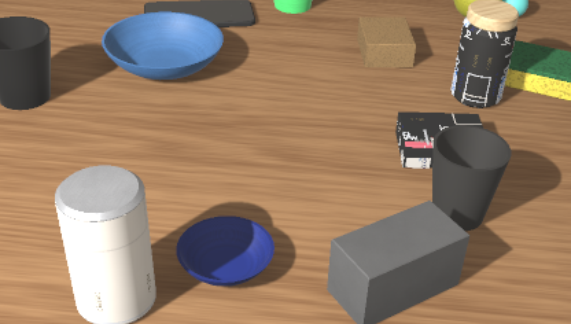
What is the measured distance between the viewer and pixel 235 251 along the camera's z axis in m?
0.715

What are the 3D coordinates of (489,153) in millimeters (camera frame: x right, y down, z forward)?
(198, -9, 751)

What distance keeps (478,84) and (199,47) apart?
0.353m

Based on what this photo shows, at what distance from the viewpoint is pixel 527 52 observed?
3.227 ft

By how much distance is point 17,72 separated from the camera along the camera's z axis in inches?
33.92

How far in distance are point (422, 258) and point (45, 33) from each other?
0.509 metres

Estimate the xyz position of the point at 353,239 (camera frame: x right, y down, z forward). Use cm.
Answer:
(5.7, 6.5, 64.7)

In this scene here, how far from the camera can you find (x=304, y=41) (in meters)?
1.052

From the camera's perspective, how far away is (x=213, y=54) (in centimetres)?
94.1

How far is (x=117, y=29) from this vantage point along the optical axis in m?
0.993

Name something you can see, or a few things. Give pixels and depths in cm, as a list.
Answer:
- bowl (225, 250): 71.6 cm

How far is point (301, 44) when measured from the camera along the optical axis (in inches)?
41.15

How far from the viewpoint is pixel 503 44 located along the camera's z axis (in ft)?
2.877
